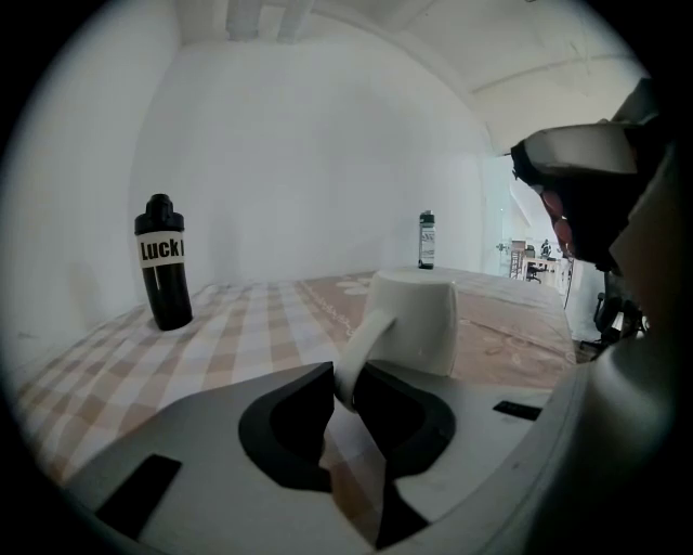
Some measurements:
- the point at 276,253 distance from viewpoint: 50.4 cm
- distance the point at 440,218 to the point at 276,253: 89.3 cm
- the point at 382,214 distance from the point at 450,244: 59.4 cm
- distance camera to the point at 214,271: 42.4 cm
- farther from camera (the point at 450,244 vs the point at 349,253): the point at 450,244
- the point at 382,214 depth from viewpoint: 66.5 cm
- the point at 239,327 z distance from camera: 22.2 cm
